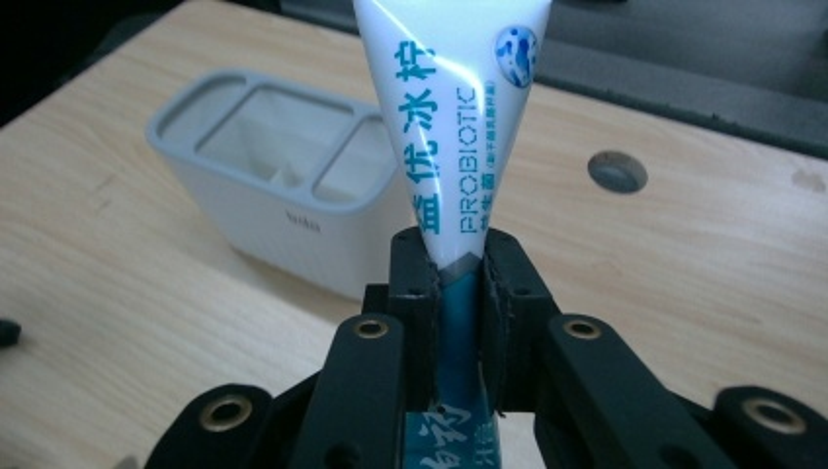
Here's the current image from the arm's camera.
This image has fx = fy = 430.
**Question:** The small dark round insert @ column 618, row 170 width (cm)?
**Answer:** About 4.8 cm

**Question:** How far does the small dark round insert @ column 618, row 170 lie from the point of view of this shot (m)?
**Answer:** About 0.364 m

